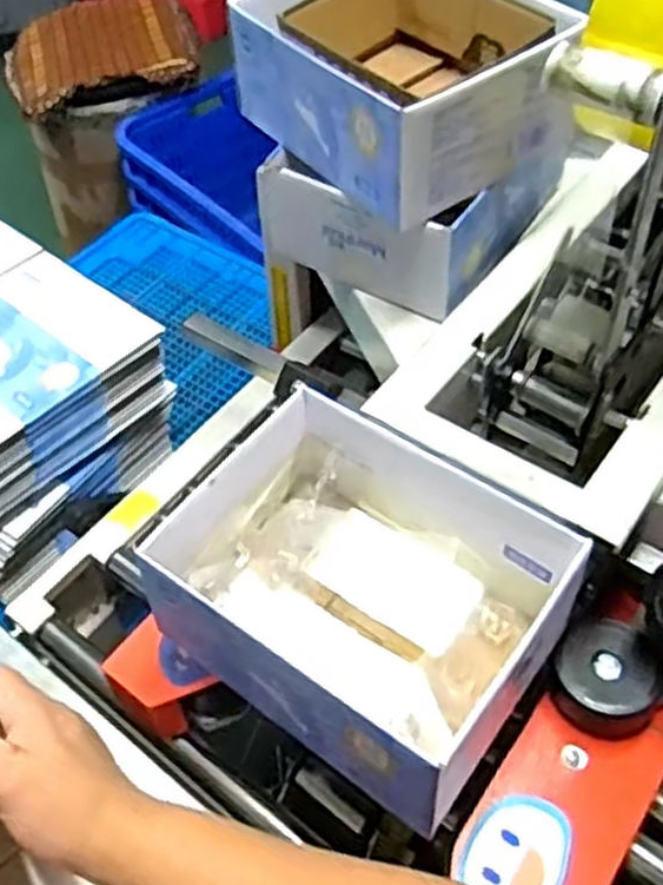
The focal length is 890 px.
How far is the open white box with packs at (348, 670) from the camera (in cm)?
64.9
